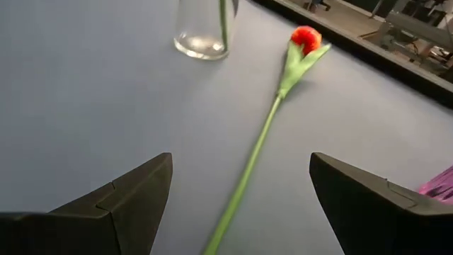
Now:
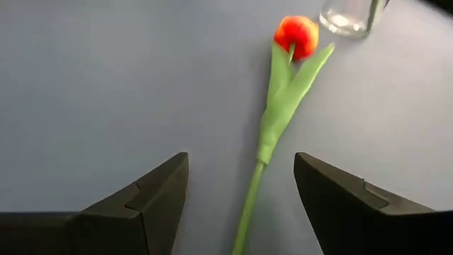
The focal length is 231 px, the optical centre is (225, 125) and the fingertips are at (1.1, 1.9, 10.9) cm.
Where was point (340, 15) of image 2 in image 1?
[195, 38]
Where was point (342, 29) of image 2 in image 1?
[200, 52]
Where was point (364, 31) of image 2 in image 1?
[223, 51]
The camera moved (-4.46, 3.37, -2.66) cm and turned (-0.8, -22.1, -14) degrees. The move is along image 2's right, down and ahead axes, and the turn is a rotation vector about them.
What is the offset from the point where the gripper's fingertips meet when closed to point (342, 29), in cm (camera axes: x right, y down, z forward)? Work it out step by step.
Same point in image 1: (200, 52)
Lens distortion: small
Corrected for the turn = (200, 52) rotated by (0.8, 22.1, 14) degrees = (310, 52)
Shift in x = 310 − 342 = -32 px
Pixels from centre = 310 − 225 = 85 px
Depth = (focal length × move right − pixels from centre × move ahead) ÷ shift = (231 × (-4.46) − 85 × (-2.66)) ÷ (-32) = (-1030.26 − (-226.1)) ÷ (-32) = -804.16 ÷ (-32) = 25.1 cm
Right of the camera ≈ 13.0 cm
Down from the camera ≈ -10.5 cm
From the fingertips = (right, down, depth) − fingertips = (13.0, -10.5, 25.1) − (1.1, 1.9, 10.9) = (11.9, -12.4, 14.2) cm
Would closing now pinch that exact spot? no
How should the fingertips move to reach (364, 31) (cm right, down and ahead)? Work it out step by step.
Same point in image 1: (223, 51)
Lens distortion: small, but the shift is too small to rely on once the turn is undone
Estimated depth ≈ 24.7 cm
Right of the camera ≈ 15.2 cm
Down from the camera ≈ -10.1 cm
From the fingertips = (right, down, depth) − fingertips = (15.2, -10.1, 24.7) − (1.1, 1.9, 10.9) = (14.1, -12.0, 13.8) cm
Would closing now pinch that exact spot? no
